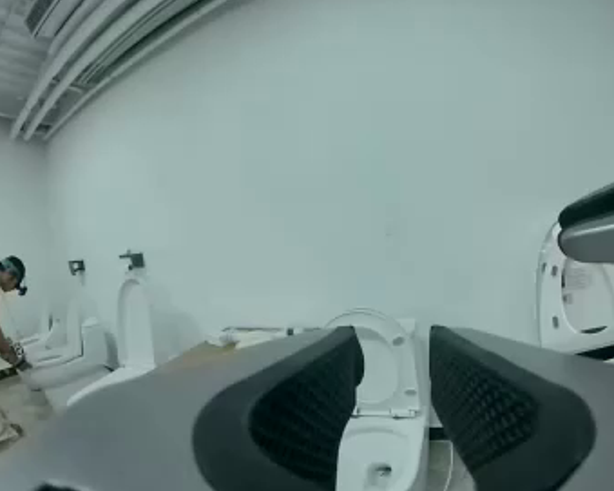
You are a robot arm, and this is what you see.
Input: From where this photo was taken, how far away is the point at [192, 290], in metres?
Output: Around 1.677m.
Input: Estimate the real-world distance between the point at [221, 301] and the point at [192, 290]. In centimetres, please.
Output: Best guess: 23.0cm.
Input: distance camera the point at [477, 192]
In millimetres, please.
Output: 917mm, roughly.
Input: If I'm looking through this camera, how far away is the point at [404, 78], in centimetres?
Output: 97.5cm or so.
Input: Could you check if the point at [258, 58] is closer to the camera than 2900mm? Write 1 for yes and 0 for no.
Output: 1
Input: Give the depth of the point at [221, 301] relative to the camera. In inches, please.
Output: The point at [221, 301] sits about 62.1in away.
